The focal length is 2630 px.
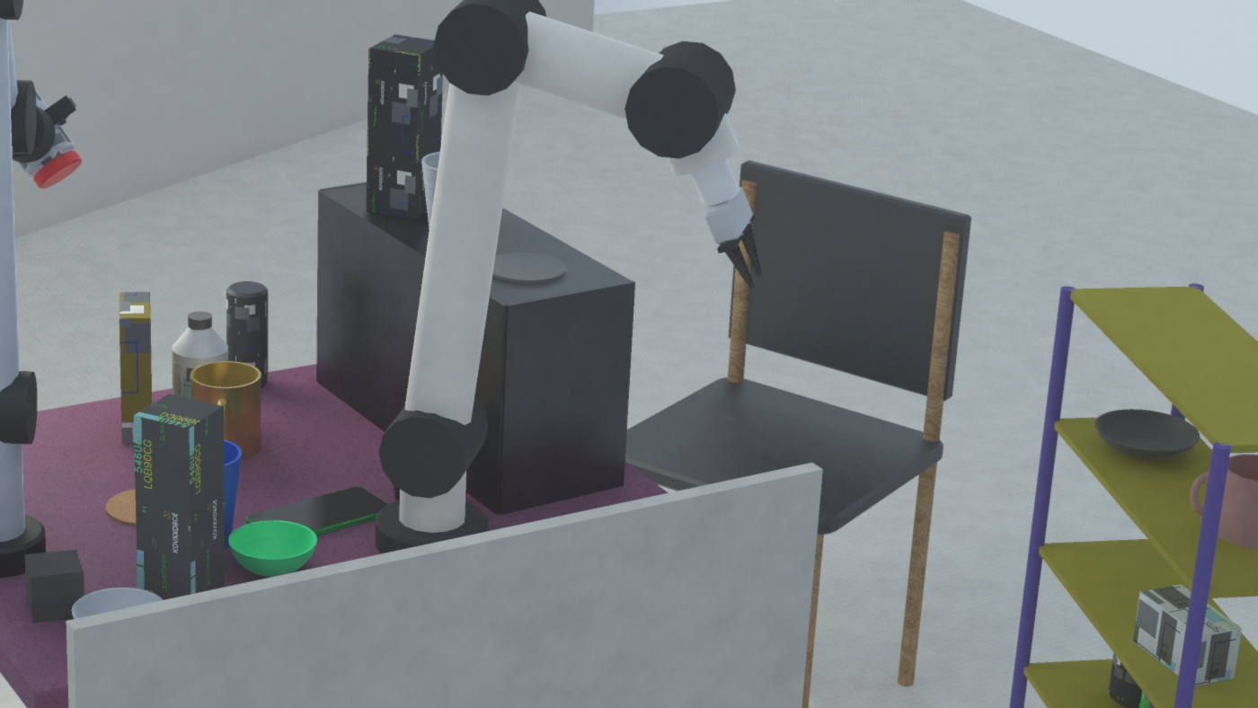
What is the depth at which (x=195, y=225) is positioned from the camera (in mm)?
6480

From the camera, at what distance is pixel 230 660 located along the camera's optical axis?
101.24 inches

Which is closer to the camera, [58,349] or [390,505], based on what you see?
[390,505]

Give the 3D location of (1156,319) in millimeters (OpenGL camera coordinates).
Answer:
(695, 46, -3465)

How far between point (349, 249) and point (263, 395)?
238 millimetres

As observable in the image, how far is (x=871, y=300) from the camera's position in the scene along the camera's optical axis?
432.9 centimetres

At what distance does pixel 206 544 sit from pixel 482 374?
406mm

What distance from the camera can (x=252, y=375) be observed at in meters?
3.21

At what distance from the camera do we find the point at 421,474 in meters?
2.91

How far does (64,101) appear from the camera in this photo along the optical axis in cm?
305.6

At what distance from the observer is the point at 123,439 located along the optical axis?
3214 millimetres

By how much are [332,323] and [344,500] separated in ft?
1.15

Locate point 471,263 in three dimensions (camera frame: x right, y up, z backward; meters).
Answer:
(-0.170, 0.097, -2.832)

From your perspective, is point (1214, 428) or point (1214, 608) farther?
point (1214, 608)

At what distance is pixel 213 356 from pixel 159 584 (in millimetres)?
470

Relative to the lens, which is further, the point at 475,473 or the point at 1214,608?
the point at 1214,608

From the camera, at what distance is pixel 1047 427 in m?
3.62

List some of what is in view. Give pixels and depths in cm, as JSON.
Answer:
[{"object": "box", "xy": [134, 358], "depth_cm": 317.7}]
